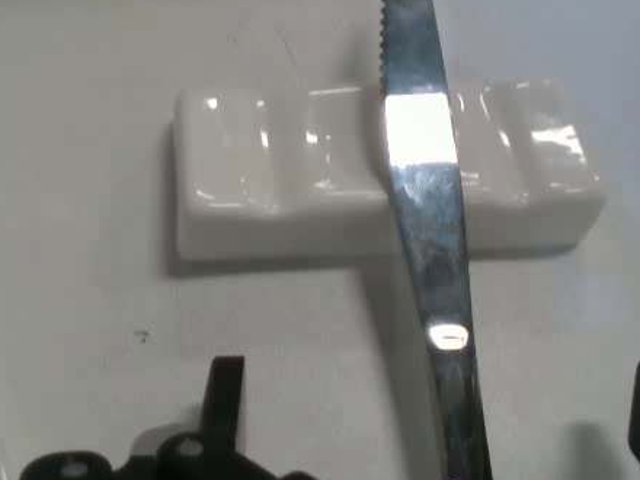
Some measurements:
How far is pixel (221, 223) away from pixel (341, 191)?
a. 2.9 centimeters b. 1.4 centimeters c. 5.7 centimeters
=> a
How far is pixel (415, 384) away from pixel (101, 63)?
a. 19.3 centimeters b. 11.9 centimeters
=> b
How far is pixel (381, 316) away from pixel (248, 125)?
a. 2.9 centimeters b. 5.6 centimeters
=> b
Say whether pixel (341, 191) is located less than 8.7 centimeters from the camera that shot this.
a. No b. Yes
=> a
